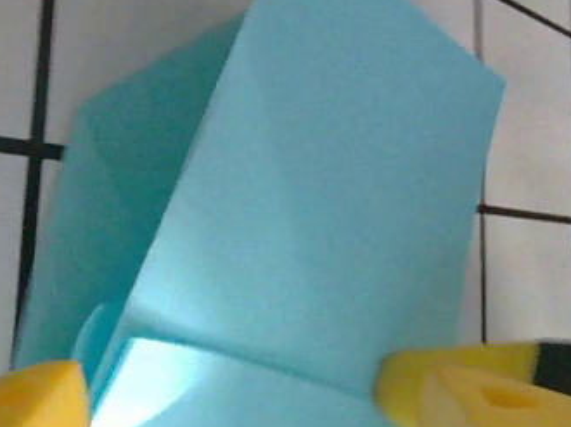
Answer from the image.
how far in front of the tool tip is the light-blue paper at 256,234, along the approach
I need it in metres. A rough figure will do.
0.06

